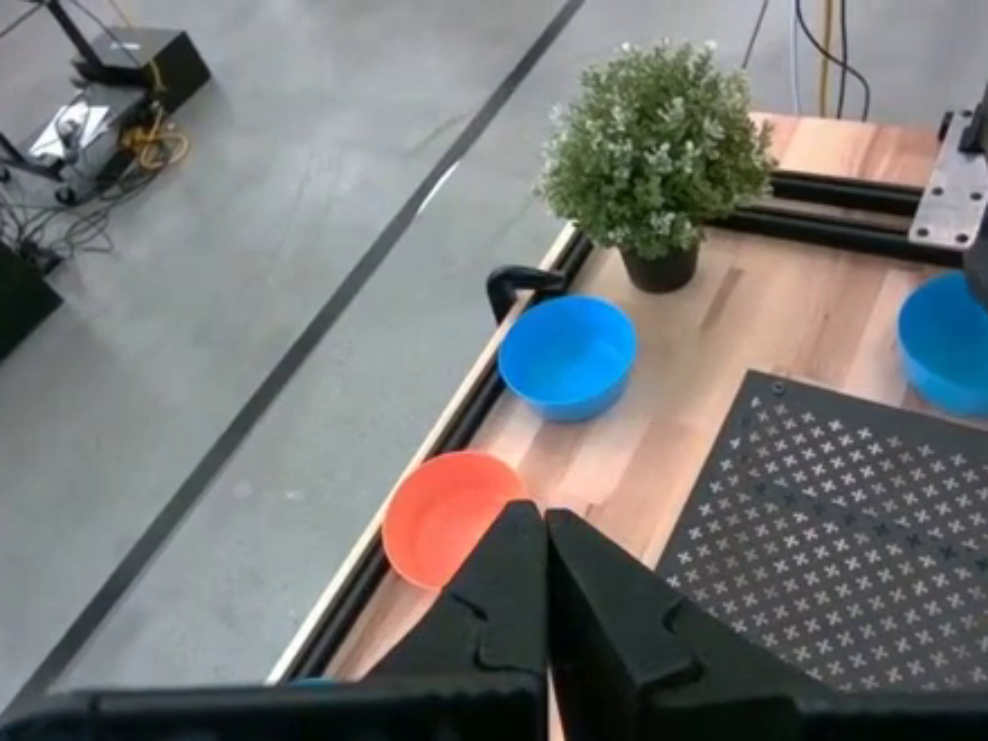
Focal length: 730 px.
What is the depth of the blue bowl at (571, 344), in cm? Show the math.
Real span ≈ 11.7 cm
Edges: (528, 403), (615, 306)
Apparent span = sqrt((615 - 528)^2 + (403 - 306)^2) = 130 px
Depth = focal length * real span / apparent span = 730 * 11.7 / 130 = 65.7 cm
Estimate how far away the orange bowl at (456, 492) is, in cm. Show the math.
Real span ≈ 11.7 cm
Edges: (394, 567), (490, 457)
Apparent span = sqrt((490 - 394)^2 + (567 - 457)^2) = 146 px
Depth = focal length * real span / apparent span = 730 * 11.7 / 146 = 58.5 cm
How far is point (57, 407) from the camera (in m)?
2.17
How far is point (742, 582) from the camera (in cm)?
39.3
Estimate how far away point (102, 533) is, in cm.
184.0
